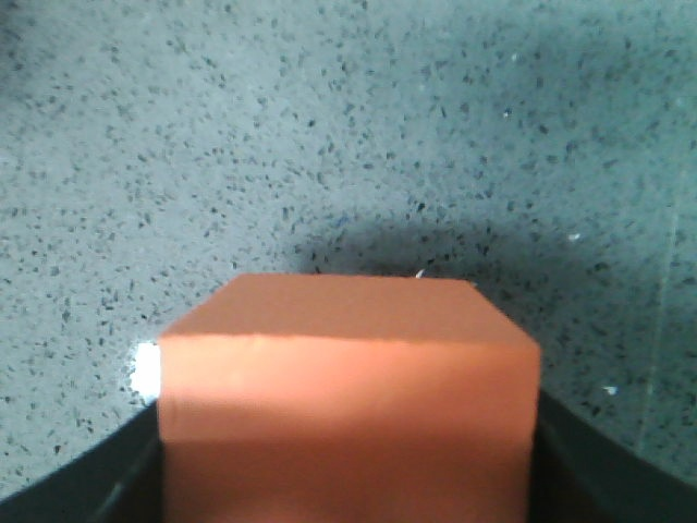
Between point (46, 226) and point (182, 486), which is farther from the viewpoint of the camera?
point (46, 226)

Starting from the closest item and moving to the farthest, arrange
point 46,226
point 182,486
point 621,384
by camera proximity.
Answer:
1. point 182,486
2. point 621,384
3. point 46,226

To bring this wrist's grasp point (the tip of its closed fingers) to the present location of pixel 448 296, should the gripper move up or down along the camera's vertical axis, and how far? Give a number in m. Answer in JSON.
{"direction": "up", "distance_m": 0.022}

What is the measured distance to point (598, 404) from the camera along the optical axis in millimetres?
153

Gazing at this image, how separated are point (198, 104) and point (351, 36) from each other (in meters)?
0.052

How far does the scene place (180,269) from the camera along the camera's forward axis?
16.9 cm

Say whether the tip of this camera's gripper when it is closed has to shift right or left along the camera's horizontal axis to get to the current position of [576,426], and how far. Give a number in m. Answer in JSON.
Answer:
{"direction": "right", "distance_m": 0.032}

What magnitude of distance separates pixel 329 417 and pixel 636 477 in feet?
0.137

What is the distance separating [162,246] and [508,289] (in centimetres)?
10.7

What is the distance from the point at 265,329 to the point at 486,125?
0.105 m

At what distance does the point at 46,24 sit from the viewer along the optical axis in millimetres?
177

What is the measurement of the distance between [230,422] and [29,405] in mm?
126

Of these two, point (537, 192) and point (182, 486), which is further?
point (537, 192)

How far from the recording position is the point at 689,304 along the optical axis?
15.2cm

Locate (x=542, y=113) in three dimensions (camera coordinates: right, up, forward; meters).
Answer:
(0.058, 0.039, 0.158)

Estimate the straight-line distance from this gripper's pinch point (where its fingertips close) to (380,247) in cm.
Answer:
5.6

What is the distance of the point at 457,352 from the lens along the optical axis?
8.1 centimetres

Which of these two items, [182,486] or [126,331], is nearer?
[182,486]

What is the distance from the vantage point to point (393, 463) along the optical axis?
0.082 metres

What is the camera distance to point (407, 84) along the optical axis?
0.535 feet

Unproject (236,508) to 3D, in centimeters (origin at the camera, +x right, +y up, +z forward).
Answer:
(-1.3, -3.0, 6.3)

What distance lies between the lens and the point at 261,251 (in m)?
0.166

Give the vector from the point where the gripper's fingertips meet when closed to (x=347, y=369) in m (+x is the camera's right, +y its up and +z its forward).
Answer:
(-0.003, 0.014, -0.035)

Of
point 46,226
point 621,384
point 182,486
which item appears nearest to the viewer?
point 182,486

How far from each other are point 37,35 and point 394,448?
17.6 cm

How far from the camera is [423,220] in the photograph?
6.33 inches

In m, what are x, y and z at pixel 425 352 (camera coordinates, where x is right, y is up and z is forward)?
(0.012, -0.016, 0.081)
